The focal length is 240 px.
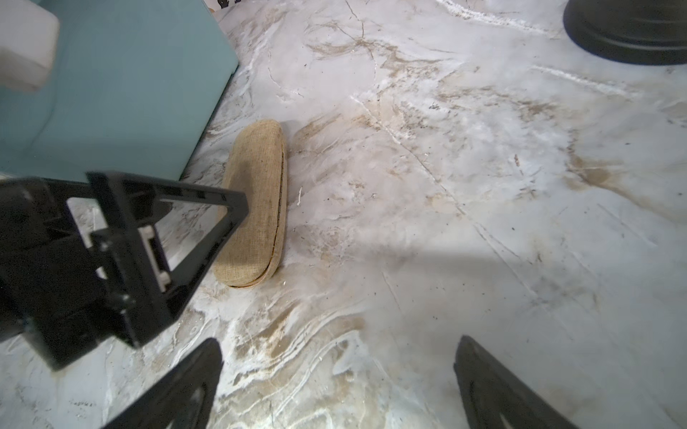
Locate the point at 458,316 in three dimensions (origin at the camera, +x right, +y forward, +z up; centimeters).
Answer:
(7.5, 15.0, -6.0)

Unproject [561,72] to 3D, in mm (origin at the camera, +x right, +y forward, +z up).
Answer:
(171, 183, 100)

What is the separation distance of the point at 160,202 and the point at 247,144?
0.138 m

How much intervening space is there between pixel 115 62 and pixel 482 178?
0.347 meters

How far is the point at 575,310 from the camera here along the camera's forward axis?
13.1cm

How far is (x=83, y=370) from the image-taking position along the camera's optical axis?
25.2cm

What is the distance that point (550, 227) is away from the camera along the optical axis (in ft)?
0.491

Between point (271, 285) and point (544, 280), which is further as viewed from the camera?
point (271, 285)

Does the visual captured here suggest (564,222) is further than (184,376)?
Yes

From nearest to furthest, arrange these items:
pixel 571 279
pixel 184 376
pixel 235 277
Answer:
pixel 184 376 < pixel 571 279 < pixel 235 277

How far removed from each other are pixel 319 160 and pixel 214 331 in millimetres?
173

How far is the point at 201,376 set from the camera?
82 millimetres

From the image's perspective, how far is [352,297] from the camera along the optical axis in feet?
0.586

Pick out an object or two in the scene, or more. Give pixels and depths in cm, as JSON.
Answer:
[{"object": "storage box", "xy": [129, 93], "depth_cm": 24.9}]

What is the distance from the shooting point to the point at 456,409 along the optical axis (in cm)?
13.4

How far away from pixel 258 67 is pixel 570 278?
1.324ft

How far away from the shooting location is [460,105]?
0.205m

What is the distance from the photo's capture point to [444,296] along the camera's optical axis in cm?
15.7
